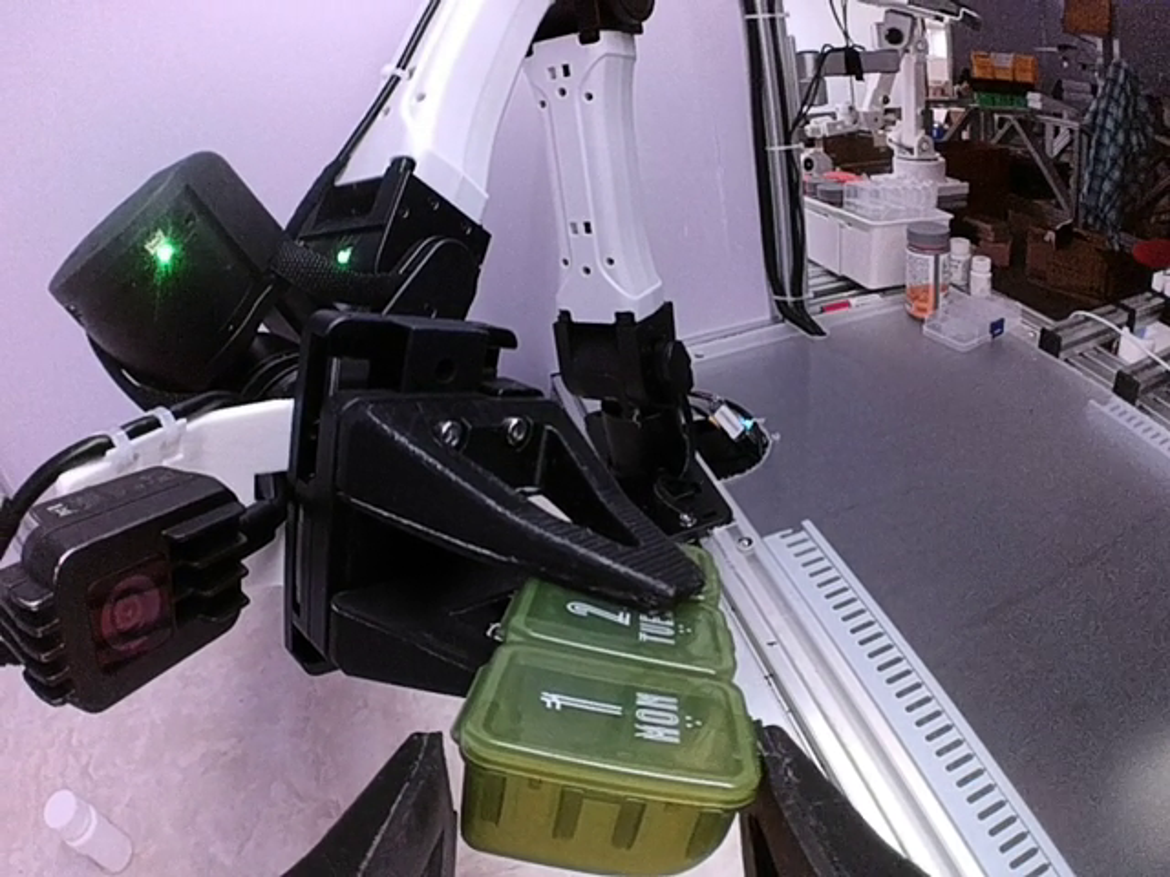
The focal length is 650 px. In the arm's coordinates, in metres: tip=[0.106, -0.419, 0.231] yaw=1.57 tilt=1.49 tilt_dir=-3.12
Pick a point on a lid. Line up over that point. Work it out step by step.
Lid: at (558, 717)
Spot straight below the gripper: (594, 759)
Error right in the picture ≈ -0.002 m
Error up in the picture ≈ -0.003 m
Picture right, in the arm's axes = (cos(yaw), sin(yaw)) = (cos(1.57), sin(1.57)) = (0.001, 1.000)
Picture up, in the arm's axes = (-sin(yaw), cos(yaw)) = (-1.000, 0.001)
Move = error right × picture right + error up × picture up = -0.002 × (0.001, 1.000) + (-0.003) × (-1.000, 0.001) = (0.003, -0.002) m
New position = tip + move = (0.106, -0.419) + (0.003, -0.002) = (0.109, -0.421) m
Distance to move = √(0.003² + (-0.002)²) = 0.004 m
Lined up before moving (within 0.02 m)? 0.004 < 0.02, so yes
